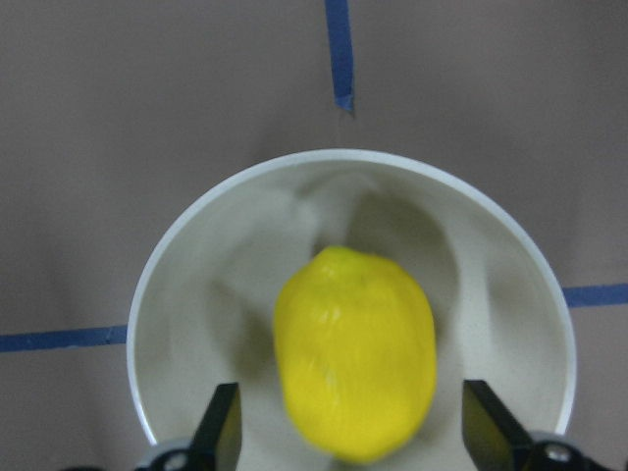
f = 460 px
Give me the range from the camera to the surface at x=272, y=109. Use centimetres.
21.0 cm
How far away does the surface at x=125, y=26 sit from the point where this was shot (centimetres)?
21.0 cm
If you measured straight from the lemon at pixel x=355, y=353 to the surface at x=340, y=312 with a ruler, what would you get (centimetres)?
1.6 cm
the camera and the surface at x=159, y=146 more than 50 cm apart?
No
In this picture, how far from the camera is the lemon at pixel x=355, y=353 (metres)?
0.166 m
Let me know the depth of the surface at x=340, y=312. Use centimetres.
16.5 cm
